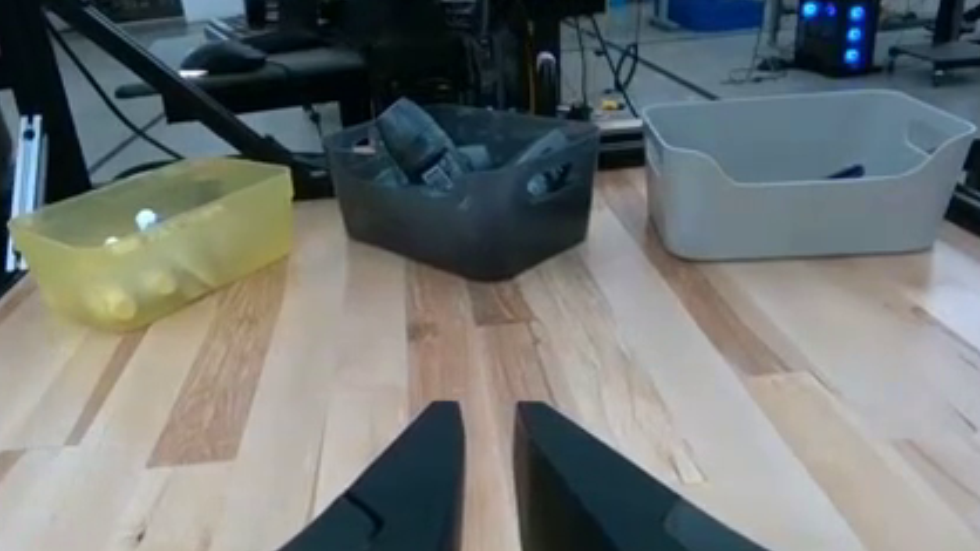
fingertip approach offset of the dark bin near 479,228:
40.4 centimeters
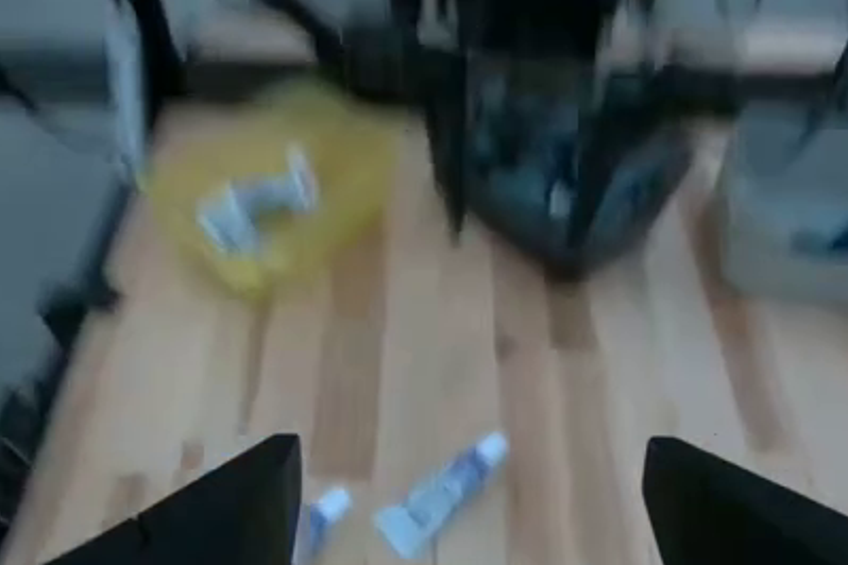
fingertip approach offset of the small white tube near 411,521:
28.5 centimeters
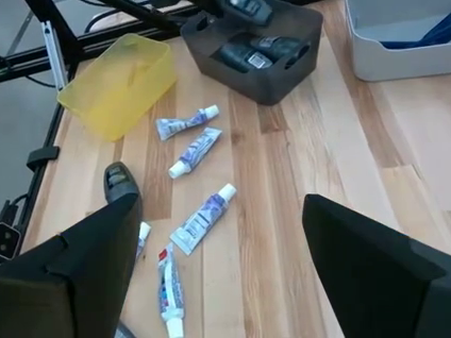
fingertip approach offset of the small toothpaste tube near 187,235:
27.1 centimeters
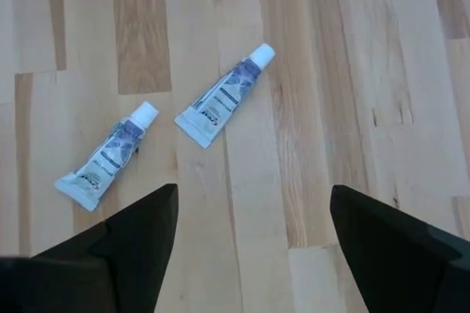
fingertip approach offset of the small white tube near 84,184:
12.2 centimeters
